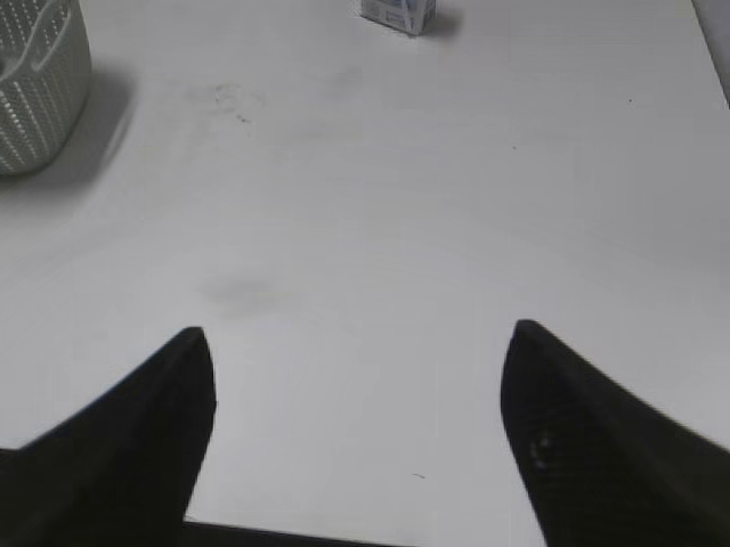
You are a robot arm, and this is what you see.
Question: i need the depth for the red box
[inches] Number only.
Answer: Not found.

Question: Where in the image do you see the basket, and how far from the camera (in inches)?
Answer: 40,91, 14.4 in

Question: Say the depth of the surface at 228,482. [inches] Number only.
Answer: 11.9

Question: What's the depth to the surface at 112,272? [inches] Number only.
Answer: 14.5

